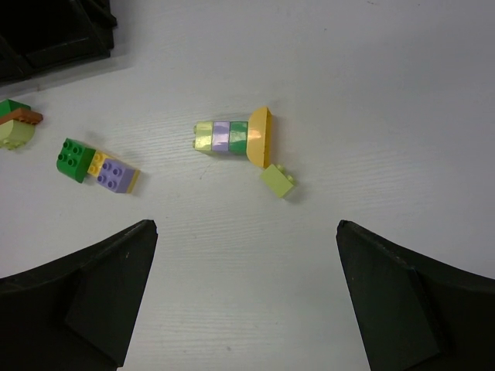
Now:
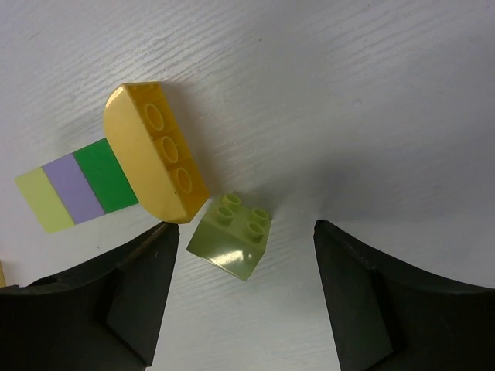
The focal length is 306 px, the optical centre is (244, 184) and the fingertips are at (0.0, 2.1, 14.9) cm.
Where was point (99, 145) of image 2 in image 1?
[242, 124]
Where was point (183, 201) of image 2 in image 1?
[264, 162]
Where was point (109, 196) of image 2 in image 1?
[234, 145]
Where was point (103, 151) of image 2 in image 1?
[243, 127]
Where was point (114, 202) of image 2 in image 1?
[235, 148]
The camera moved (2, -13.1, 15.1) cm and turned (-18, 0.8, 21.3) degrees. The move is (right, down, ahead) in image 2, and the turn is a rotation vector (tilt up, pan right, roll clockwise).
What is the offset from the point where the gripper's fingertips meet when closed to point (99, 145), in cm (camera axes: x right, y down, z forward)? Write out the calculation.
In image 1: (242, 124)
Lens distortion: small
Without the rotation = (242, 124) rotated by (18, -0.8, -21.3) degrees = (194, 23)
Shift in y = 23 − 145 = -122 px
Pixels from centre = 23 − 184 = -161 px
Depth = (focal length × move down − pixels from centre × move ahead) / shift = (306 × (-13.1) − (-161) × 15.1) / (-122) = (-4008.6 − (-2431.1)) / (-122) = -1577.5 / (-122) = 12.9 cm
Right of the camera = (x − centre x) × depth / focal length = (99 − 244) × 12.9 / 306 = -6.1 cm
Down from the camera = (y − centre y) × depth / focal length = (145 − 184) × 12.9 / 306 = -1.6 cm
From the fingertips = (right, down, depth) − fingertips = (-6.1, -1.6, 12.9) − (0.0, 2.1, 14.9) = (-6.1, -3.7, -2.0) cm
Between the fingers? no
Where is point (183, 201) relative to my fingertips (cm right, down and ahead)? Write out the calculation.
In image 1: (264, 162)
Lens distortion: small
Without the rotation = (264, 162) rotated by (18, -0.8, -21.3) degrees = (232, 56)
Shift in y = 56 − 201 = -145 px
Pixels from centre = 56 − 184 = -128 px
Depth = (focal length × move down − pixels from centre × move ahead) / shift = (306 × (-13.1) − (-128) × 15.1) / (-145) = (-4008.6 − (-1932.8)) / (-145) = -2075.8 / (-145) = 14.3 cm
Right of the camera = (x − centre x) × depth / focal length = (183 − 244) × 14.3 / 306 = -2.9 cm
Down from the camera = (y − centre y) × depth / focal length = (201 − 184) × 14.3 / 306 = 0.8 cm
From the fingertips = (right, down, depth) − fingertips = (-2.9, 0.8, 14.3) − (0.0, 2.1, 14.9) = (-2.9, -1.3, -0.6) cm
Between the fingers? maybe
